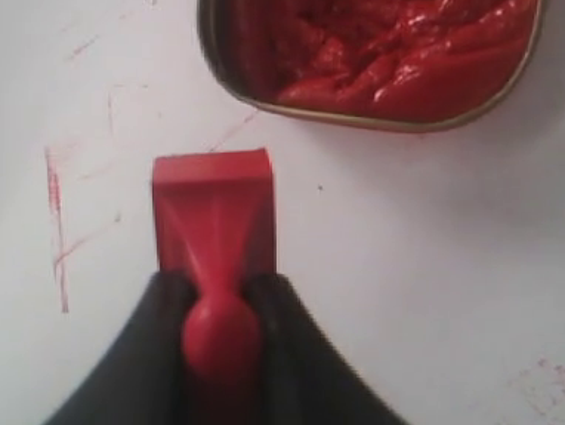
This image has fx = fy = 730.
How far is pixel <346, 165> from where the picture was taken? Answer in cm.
20.2 centimetres
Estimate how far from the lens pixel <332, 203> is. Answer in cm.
20.3 centimetres
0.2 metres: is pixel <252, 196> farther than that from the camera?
no
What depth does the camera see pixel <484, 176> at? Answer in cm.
19.3 centimetres
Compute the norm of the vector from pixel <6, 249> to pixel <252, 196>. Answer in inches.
5.7 inches
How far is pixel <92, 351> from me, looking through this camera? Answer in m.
0.227 metres
